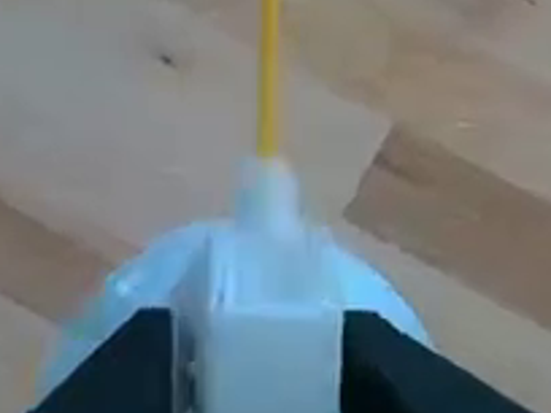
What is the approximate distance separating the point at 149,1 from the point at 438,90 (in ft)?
0.395

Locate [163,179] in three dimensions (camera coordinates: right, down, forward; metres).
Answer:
(-0.044, -0.010, 0.333)

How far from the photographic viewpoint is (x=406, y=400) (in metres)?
0.081

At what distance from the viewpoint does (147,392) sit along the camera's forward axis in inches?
3.14

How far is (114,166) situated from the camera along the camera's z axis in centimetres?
33.3

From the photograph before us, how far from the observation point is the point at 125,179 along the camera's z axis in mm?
332

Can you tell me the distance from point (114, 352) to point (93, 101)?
0.263 m

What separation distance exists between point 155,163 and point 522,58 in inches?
5.92

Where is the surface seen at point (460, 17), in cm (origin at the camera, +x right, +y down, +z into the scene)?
(7.3, -7.6, 35.7)

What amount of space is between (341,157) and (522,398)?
0.108 m

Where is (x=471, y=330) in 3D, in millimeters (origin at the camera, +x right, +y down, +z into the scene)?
(70, 45, 325)

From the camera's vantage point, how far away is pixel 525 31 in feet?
1.171

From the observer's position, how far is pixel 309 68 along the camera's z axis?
13.68 inches

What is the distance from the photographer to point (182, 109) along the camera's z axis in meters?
0.340

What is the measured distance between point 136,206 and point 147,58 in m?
0.061

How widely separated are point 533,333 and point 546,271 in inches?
0.94

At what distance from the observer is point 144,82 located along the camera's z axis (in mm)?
342

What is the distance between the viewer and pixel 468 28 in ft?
1.167
